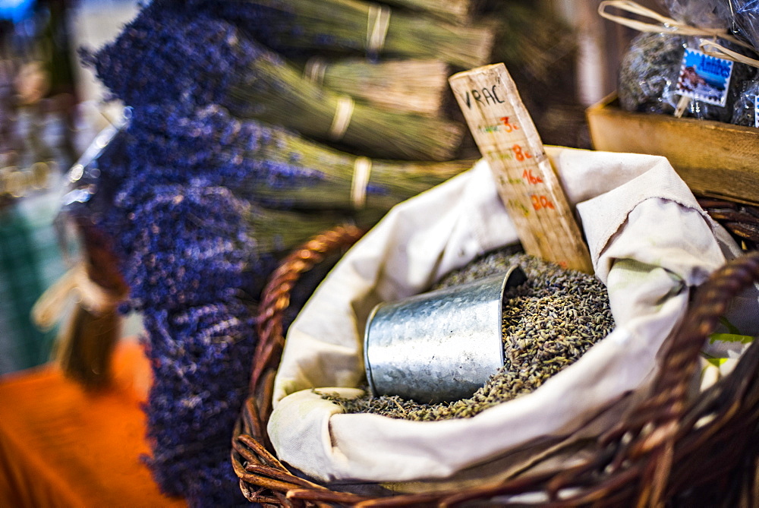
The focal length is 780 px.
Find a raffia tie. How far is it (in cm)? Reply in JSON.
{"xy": [82, 295], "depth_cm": 86.4}
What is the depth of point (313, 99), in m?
0.761
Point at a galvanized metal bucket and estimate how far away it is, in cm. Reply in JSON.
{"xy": [438, 340], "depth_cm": 51.5}
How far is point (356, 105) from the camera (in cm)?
78.8
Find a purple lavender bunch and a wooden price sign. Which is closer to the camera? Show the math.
Purple lavender bunch: pixel (216, 147), depth ~ 69.1 cm
Wooden price sign: pixel (520, 165), depth ~ 55.4 cm
Compare the depths: 55.4 < 69.1
Answer: wooden price sign
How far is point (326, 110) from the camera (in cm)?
76.8
